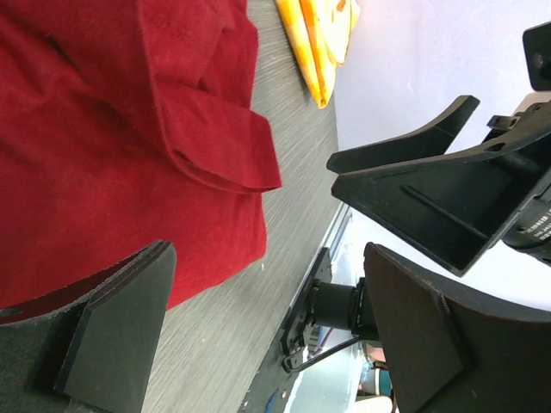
**Measured only along the gripper's pointing direction, how far away from the fingertips is the red fabric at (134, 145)? Use inches.**
Approximately 2.2 inches.

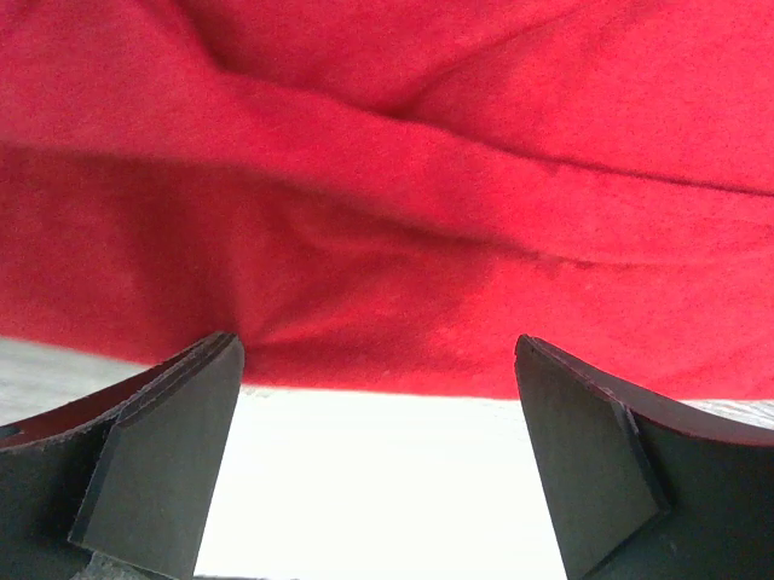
**Measured only along the gripper's pointing direction, how far away from the fingertips is the red fabric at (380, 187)? Use inches.**
Approximately 1.4 inches.

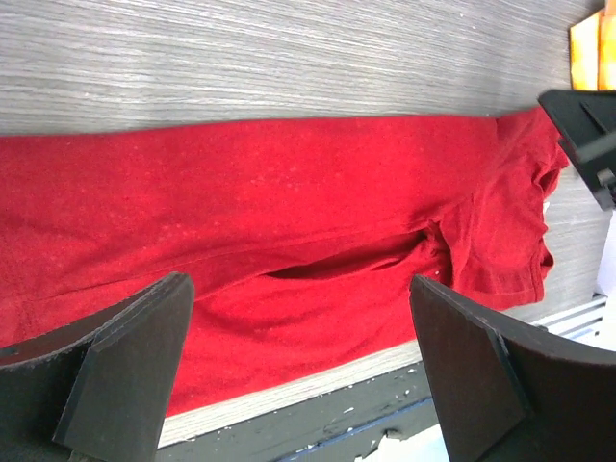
**Measured only along the gripper's pointing direction, how far away from the fingertips is the red fabric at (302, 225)? Use inches.**
Approximately 5.1 inches.

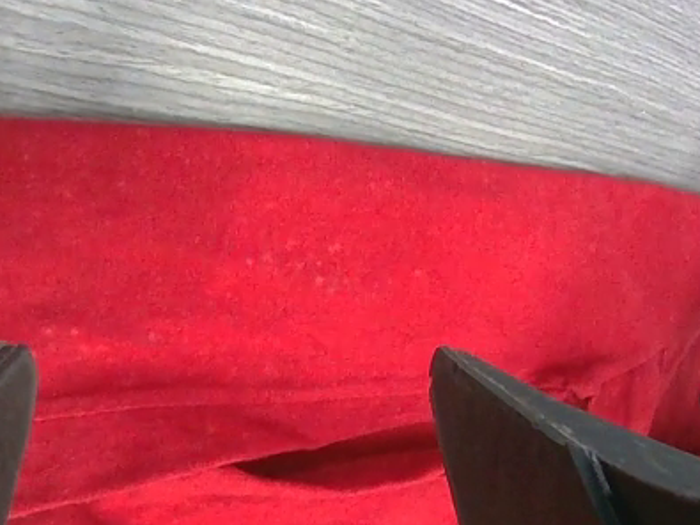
**Measured only along the gripper's pointing direction, how far away from the fingertips is the red fabric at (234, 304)? Use inches.**
Approximately 2.7 inches.

